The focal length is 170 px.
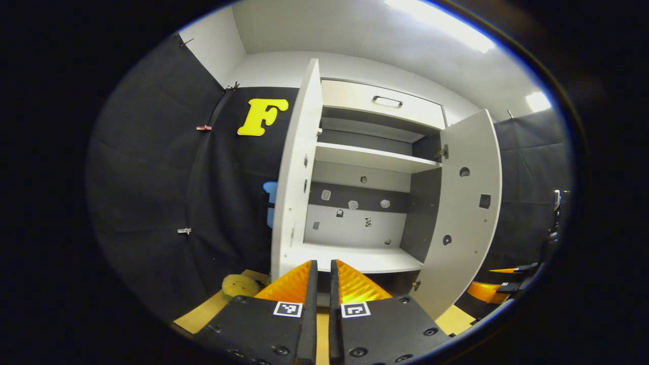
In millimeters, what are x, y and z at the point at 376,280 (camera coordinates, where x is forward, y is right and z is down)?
(630, 261, 528)

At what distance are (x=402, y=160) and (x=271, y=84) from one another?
106.5 centimetres

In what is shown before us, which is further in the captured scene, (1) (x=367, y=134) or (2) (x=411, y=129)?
(1) (x=367, y=134)

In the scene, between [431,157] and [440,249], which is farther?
[431,157]

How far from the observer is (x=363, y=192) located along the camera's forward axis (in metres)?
0.75

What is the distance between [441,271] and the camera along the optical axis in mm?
350

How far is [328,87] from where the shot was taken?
1.641 ft

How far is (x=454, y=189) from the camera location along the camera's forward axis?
1.306 ft

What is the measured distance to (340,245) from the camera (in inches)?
29.15

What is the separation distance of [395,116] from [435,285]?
2.293ft

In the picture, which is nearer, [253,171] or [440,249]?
[440,249]

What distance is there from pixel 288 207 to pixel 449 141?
57.6 cm

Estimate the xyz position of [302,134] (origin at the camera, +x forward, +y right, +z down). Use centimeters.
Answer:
(27.4, -3.6, -10.3)

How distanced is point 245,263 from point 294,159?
953mm

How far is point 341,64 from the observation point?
0.95 metres

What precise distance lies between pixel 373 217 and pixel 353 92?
2.085 feet

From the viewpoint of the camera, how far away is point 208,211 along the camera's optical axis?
0.80m

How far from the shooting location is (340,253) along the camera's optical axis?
62.4cm

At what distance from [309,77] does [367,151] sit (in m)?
0.32

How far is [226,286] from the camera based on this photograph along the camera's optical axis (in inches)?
19.81

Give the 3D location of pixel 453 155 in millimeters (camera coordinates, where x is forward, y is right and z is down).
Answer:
(409, 437, -114)

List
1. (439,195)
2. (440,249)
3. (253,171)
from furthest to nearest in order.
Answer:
1. (253,171)
2. (439,195)
3. (440,249)

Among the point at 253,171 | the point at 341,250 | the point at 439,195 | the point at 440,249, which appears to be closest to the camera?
the point at 440,249
